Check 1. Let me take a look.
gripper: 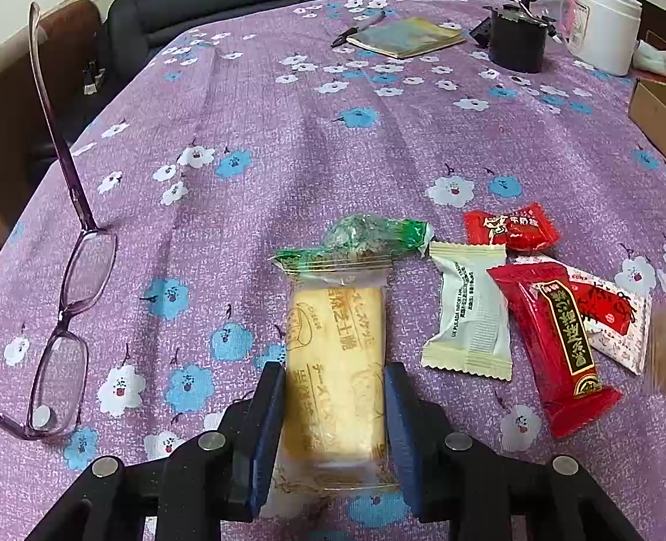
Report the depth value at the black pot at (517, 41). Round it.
26 cm
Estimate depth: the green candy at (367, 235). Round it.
15 cm
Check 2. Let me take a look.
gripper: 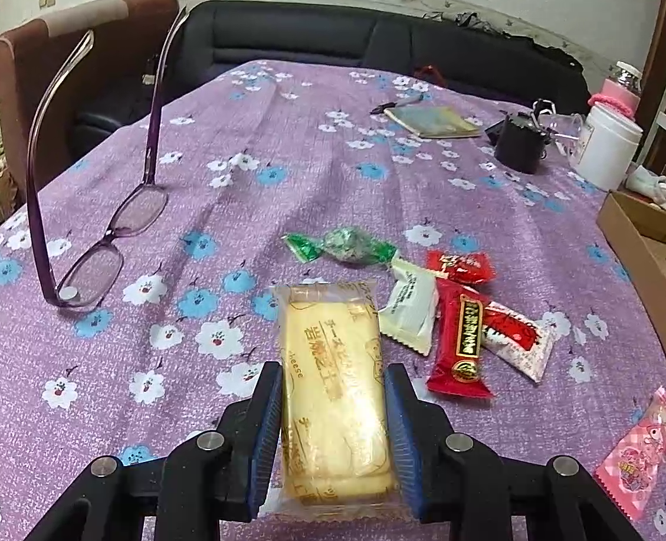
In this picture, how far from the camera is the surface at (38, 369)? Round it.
14 cm
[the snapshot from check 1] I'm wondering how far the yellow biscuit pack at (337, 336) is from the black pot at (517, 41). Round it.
32 cm
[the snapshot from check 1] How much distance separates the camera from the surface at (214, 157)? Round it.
22 cm
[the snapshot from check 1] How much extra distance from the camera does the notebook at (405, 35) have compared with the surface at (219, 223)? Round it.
14 cm
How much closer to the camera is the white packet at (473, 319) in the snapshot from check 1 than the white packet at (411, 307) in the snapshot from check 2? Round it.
6 cm
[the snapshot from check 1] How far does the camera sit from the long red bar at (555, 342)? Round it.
11 cm
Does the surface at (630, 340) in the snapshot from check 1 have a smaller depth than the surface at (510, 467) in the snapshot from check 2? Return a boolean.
false
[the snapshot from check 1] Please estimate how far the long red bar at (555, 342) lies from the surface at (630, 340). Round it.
5 cm
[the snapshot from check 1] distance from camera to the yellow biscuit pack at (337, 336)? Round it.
13 cm
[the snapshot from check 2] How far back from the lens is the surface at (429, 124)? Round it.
42 cm
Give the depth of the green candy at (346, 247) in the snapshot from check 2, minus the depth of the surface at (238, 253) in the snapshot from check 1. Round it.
5 cm
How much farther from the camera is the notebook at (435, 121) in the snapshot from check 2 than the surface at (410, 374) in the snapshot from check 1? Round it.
30 cm
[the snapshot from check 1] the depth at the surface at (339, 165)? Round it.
20 cm
